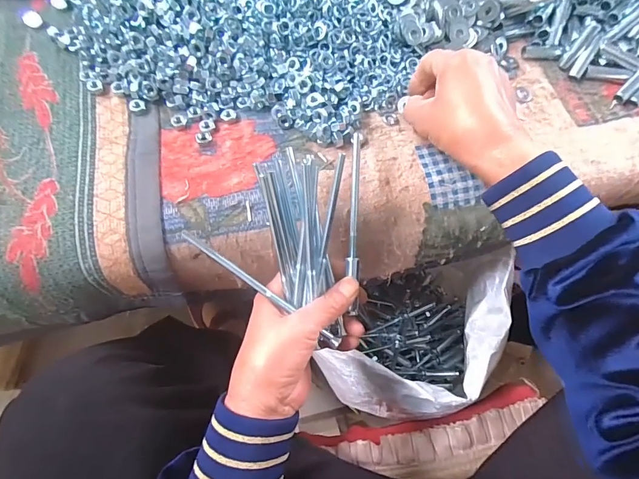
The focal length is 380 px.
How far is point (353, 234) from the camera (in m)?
0.303
